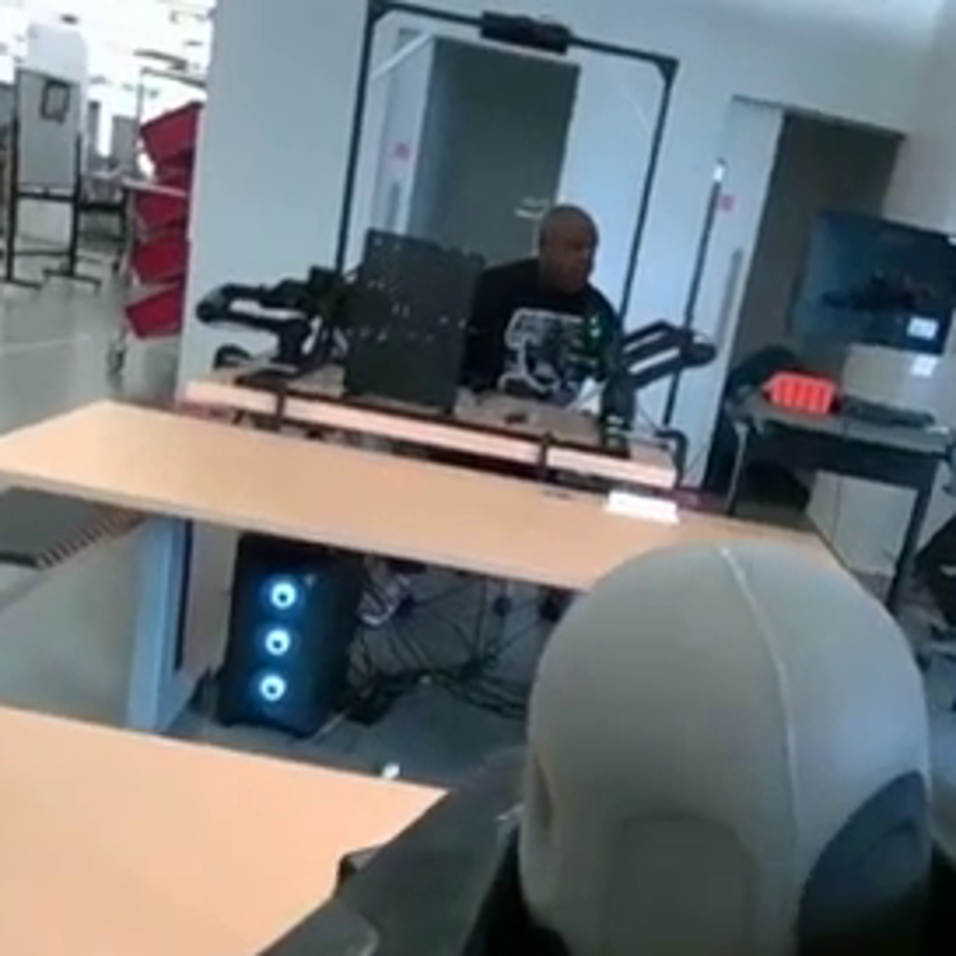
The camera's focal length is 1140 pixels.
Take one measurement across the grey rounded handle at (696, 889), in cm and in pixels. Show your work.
Real span ≈ 2.9 cm
Edge pixels: (523, 889), (929, 889)
Span in pixels = 929 - 523 = 406 px
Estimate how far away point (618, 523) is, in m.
2.537
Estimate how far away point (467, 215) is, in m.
3.692
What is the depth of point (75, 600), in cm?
318.8
